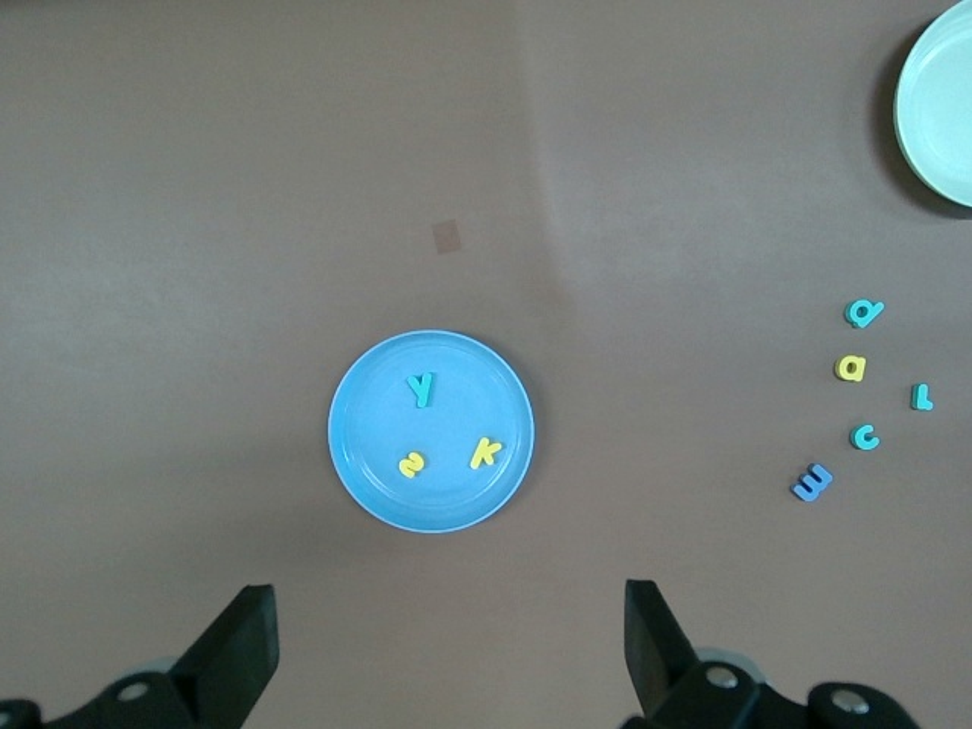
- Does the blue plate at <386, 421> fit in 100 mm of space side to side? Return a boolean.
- false
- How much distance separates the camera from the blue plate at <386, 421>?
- 0.583 m
